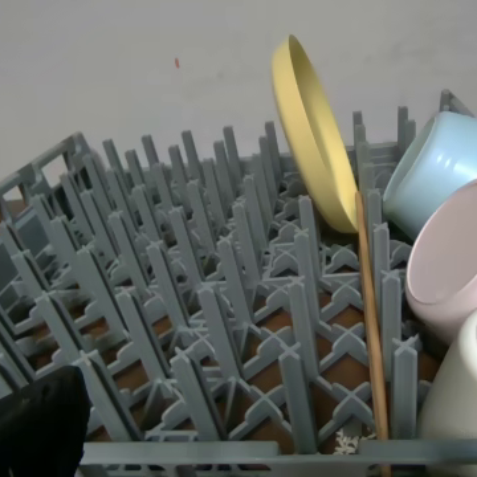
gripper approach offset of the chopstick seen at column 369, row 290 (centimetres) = 17.9
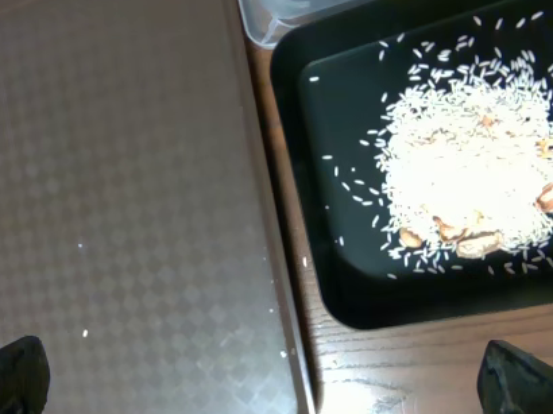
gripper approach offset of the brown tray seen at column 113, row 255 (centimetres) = 23.0
